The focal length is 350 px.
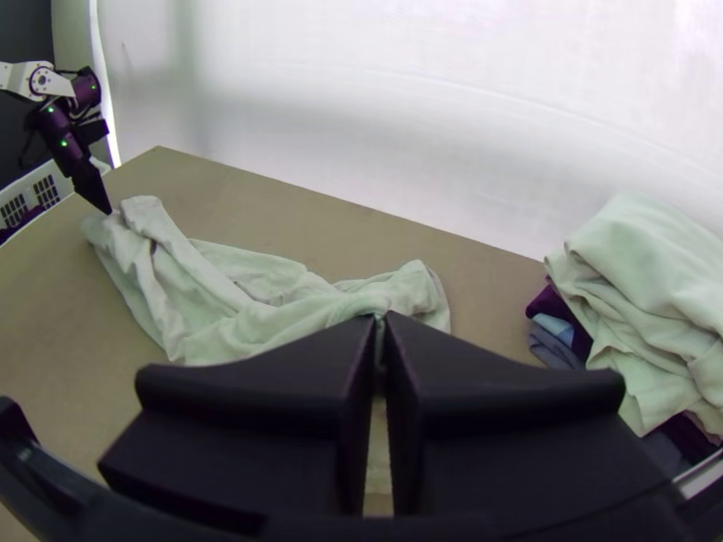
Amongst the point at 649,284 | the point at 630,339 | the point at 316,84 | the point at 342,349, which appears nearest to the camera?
the point at 342,349

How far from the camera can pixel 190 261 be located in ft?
1.196

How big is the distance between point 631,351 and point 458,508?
32.1 cm

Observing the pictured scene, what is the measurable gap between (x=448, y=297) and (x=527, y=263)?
14.1 cm

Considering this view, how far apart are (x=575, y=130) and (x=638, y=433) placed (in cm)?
38.8

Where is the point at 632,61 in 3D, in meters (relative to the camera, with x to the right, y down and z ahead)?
(0.352, -0.261, 0.279)

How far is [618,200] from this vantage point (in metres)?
0.300

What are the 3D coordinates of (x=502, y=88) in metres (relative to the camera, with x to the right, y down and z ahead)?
(0.192, -0.245, 0.393)

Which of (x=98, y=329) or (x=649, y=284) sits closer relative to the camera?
(x=649, y=284)

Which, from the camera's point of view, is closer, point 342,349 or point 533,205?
point 342,349

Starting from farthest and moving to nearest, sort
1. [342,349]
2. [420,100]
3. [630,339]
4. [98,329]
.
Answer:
[420,100] → [98,329] → [630,339] → [342,349]

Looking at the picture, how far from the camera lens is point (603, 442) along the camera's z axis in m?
0.034

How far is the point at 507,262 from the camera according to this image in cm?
44.4

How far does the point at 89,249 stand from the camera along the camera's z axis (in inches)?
16.77

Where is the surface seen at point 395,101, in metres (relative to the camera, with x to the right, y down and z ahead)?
(0.049, -0.254, 0.475)

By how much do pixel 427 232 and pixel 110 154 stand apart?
114.9cm

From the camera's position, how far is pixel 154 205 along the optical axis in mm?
452

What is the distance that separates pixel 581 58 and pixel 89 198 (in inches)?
28.21

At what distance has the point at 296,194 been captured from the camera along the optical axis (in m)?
0.556

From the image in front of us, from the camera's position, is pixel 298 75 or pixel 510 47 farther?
pixel 298 75

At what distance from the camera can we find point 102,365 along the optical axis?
0.292 meters

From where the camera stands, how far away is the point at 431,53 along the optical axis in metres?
0.406

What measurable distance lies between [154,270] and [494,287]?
415 millimetres
